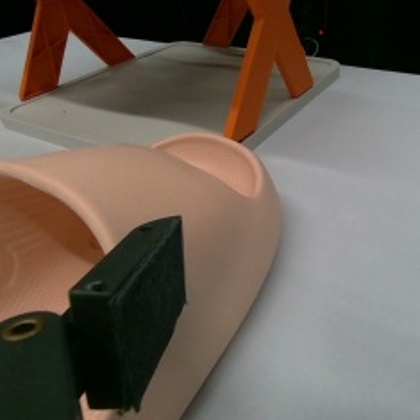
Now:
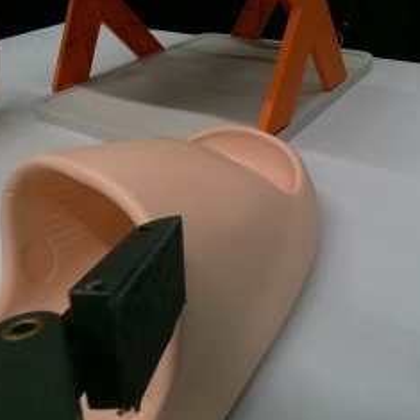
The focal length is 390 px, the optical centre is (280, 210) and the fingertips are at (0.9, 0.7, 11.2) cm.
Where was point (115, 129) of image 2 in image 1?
[82, 137]
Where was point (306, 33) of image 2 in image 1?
[270, 41]
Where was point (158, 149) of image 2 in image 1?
[115, 155]
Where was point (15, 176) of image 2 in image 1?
out of view
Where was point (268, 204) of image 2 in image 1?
[229, 208]
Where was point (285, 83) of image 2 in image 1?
[249, 90]
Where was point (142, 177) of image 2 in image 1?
[101, 184]
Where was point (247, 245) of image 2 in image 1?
[203, 246]
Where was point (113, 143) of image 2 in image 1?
[73, 151]
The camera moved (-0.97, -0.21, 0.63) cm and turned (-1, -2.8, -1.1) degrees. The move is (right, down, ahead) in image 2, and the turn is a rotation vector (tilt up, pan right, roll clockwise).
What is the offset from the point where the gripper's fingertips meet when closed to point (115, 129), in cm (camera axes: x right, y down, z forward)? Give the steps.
In image 1: (82, 137)
Lens distortion: small
Corrected for the turn = (82, 137) rotated by (1, 2.8, 1.1) degrees = (106, 128)
Shift in x = 106 − 115 = -9 px, too small to triangulate
Depth by eye ≈ 30.4 cm
Right of the camera = (x − centre x) × depth ÷ focal length = (115 − 280) × 30.4 ÷ 390 = -12.9 cm
Down from the camera = (y − centre y) × depth ÷ focal length = (129 − 210) × 30.4 ÷ 390 = -6.3 cm
Offset = (right, down, depth) − fingertips = (-12.9, -6.3, 30.4) − (0.9, 0.7, 11.2) = (-13.8, -7.0, 19.2) cm
Between the fingers? no
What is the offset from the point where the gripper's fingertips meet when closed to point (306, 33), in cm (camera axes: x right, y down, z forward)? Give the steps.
In image 1: (270, 41)
Lens distortion: small
Corrected for the turn = (270, 41) rotated by (1, 2.8, 1.1) degrees = (292, 33)
Shift in x = 292 − 306 = -14 px
Pixels from centre = 292 − 280 = 12 px
Depth = (focal length × move right − pixels from centre × move ahead) ÷ shift = (390 × (-0.97) − 12 × 0.63) ÷ (-14) = (-378.3 − 7.56) ÷ (-14) = -385.86 ÷ (-14) = 27.6 cm
Right of the camera ≈ 1.9 cm
Down from the camera ≈ -12.7 cm
Offset = (right, down, depth) − fingertips = (1.9, -12.7, 27.6) − (0.9, 0.7, 11.2) = (1.0, -13.4, 16.4) cm
Between the fingers? no
